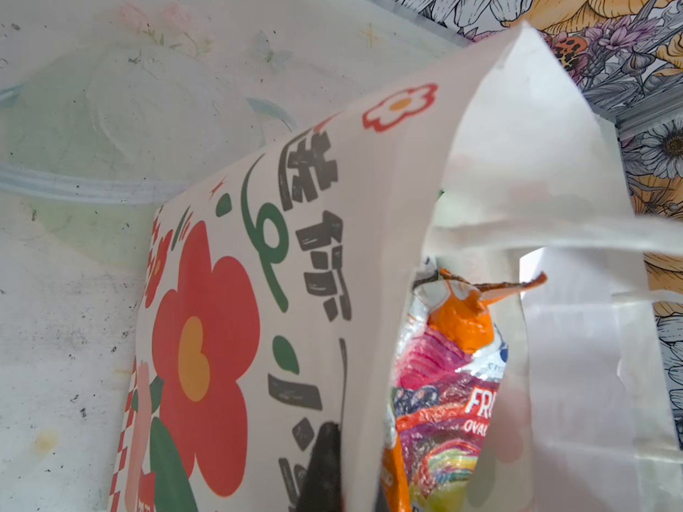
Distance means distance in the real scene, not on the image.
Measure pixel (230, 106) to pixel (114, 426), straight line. 0.267 meters
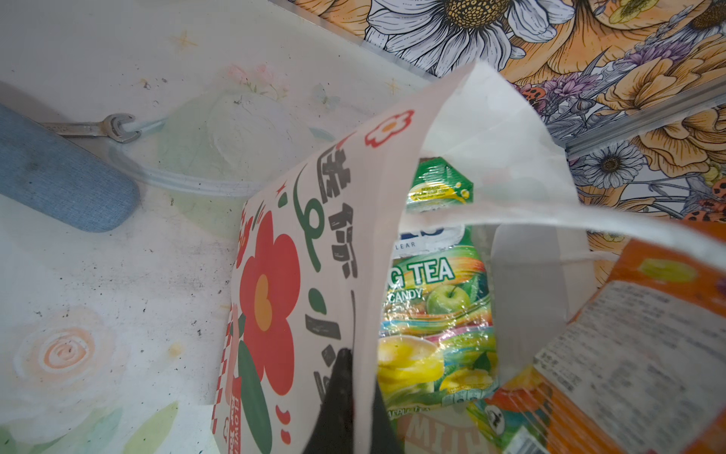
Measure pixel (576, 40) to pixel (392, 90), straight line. 0.357 meters
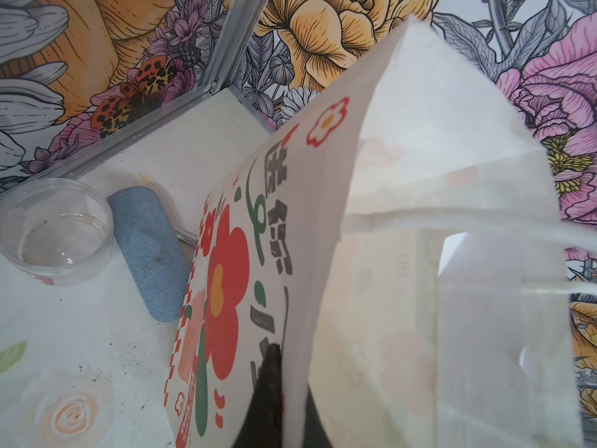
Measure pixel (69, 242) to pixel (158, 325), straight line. 0.134 meters
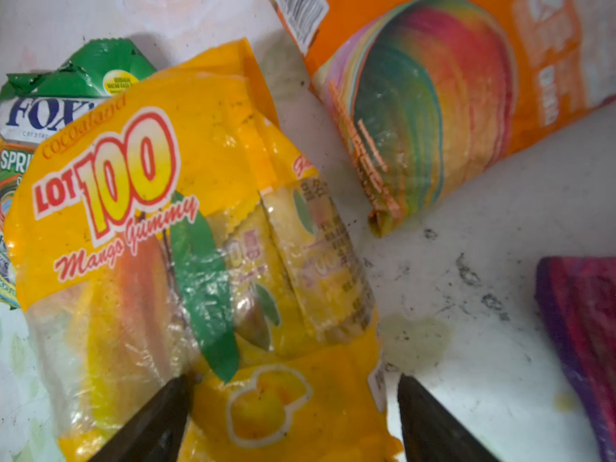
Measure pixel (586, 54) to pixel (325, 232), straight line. 0.086 meters
